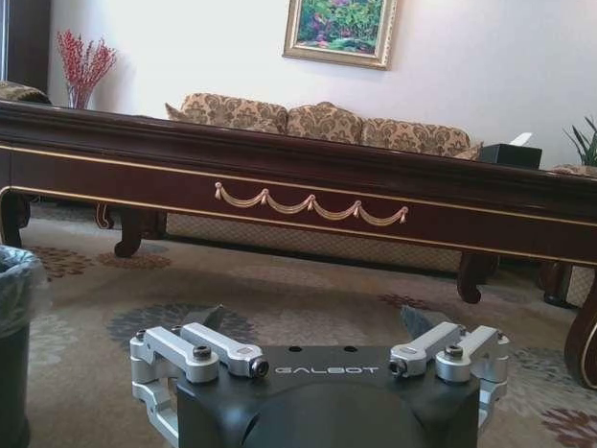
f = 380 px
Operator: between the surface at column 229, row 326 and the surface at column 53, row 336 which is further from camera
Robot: the surface at column 229, row 326
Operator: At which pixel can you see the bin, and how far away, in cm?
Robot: column 12, row 331, 42.7 cm
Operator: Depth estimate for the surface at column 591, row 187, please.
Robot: 84.2 cm
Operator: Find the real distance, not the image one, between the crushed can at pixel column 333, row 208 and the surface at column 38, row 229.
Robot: can't see any crushed can
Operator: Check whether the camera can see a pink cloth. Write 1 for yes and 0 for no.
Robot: 0
